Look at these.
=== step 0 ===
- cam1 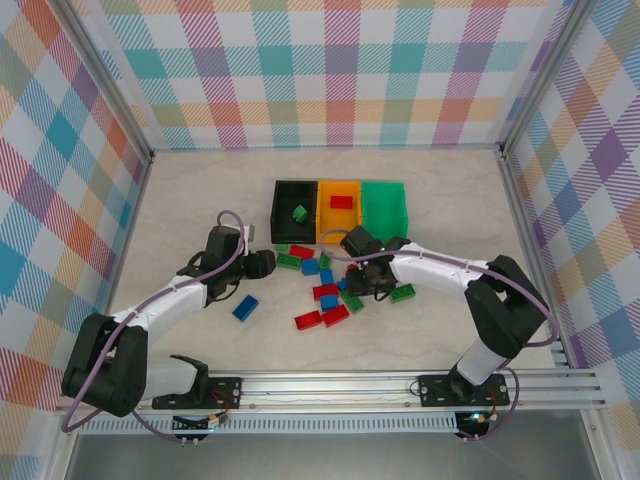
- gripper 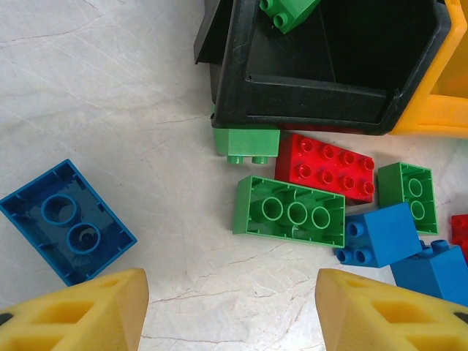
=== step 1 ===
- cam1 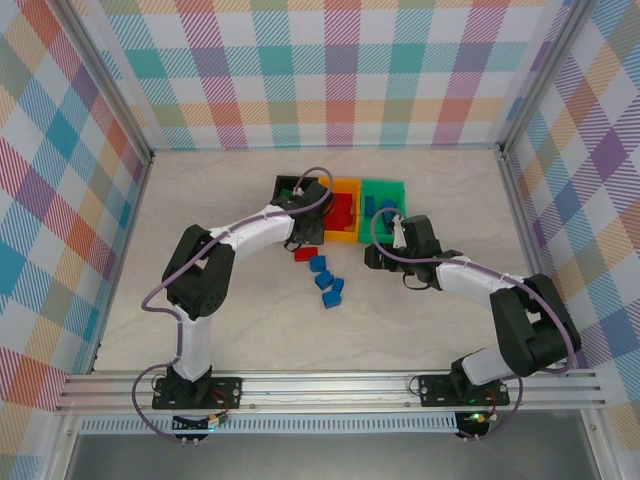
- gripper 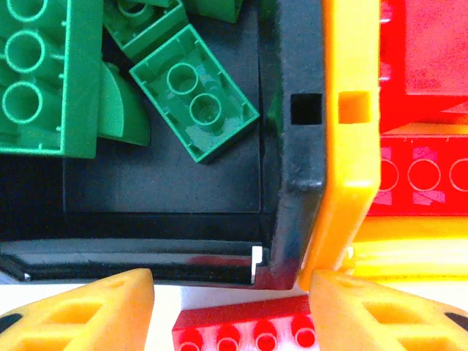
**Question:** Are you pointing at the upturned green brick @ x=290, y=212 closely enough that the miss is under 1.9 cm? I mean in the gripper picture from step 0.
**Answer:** no

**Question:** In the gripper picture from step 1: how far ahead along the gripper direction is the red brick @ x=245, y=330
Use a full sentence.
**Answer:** Counting only the direction the gripper points, the red brick @ x=245, y=330 is ahead of the jaw tips by 1.3 cm.

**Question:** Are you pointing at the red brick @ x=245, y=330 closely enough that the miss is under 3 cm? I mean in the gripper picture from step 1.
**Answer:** no

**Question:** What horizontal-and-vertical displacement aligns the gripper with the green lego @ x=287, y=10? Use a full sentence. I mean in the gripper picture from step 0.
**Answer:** The sideways and vertical offset from the gripper's axis to the green lego @ x=287, y=10 is 3.9 cm right and 8.9 cm up.

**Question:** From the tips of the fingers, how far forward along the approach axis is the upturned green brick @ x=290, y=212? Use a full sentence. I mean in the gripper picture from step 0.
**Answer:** Projected onto the approach axis, the distance from the fingertips to the upturned green brick @ x=290, y=212 comes to 7.5 cm.

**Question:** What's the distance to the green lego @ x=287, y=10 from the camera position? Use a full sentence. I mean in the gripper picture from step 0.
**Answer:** From where the picture was taken, the green lego @ x=287, y=10 is about 19.4 cm away.

